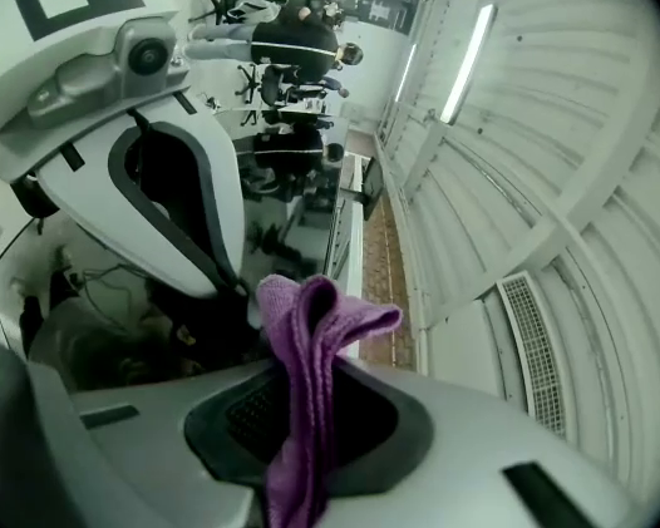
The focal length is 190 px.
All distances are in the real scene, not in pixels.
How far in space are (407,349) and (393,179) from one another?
225.1cm

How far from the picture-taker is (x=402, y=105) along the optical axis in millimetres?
3114

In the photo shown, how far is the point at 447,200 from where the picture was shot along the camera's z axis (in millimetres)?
1708

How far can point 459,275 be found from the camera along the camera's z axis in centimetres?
132.5

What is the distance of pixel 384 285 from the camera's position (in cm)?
145.8

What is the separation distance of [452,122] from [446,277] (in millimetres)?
1290

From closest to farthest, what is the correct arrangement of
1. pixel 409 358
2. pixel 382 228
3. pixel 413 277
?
pixel 409 358 → pixel 413 277 → pixel 382 228

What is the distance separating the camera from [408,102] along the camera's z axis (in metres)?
3.031

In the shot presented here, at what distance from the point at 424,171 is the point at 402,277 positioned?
5.334 ft

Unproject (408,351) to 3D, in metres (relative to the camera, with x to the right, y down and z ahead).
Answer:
(0.534, 0.583, 1.165)

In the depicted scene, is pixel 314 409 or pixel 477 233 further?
pixel 477 233

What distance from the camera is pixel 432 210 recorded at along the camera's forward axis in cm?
196.2

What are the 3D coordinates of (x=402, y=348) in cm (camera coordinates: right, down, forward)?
(49.2, 56.0, 118.1)

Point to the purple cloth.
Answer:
(309, 361)

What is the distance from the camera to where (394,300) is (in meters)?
1.387

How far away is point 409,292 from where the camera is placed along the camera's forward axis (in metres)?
1.434

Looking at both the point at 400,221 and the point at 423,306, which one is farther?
the point at 400,221

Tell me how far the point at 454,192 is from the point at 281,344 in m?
2.076
